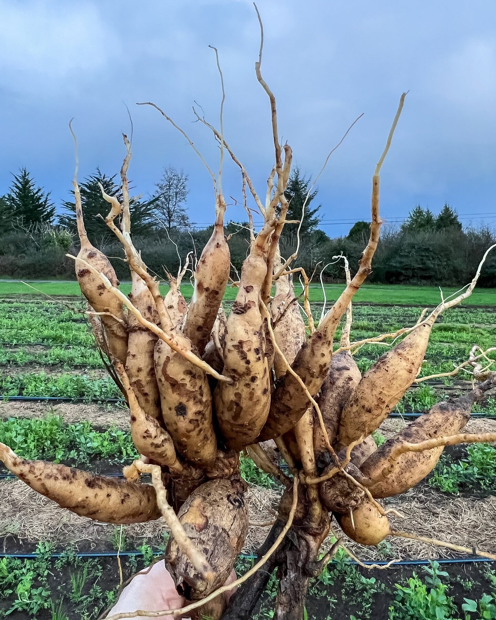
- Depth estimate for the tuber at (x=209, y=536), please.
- Approximately 33.8 cm.
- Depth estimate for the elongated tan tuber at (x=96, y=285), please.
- Approximately 35.8 cm.
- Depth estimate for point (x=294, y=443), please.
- Approximately 39.6 cm.
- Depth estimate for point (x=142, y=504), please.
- Approximately 37.4 cm.
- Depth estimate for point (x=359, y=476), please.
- Approximately 38.9 cm.
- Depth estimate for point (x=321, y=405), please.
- Approximately 41.6 cm.
